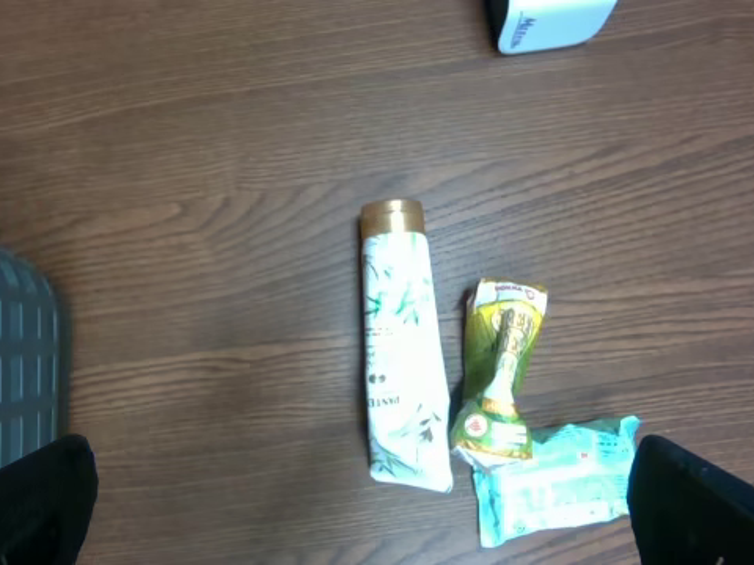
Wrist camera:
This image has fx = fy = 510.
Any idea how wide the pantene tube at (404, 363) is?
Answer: 52 mm
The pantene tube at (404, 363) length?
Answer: 204 mm
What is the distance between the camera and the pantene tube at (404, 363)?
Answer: 361 mm
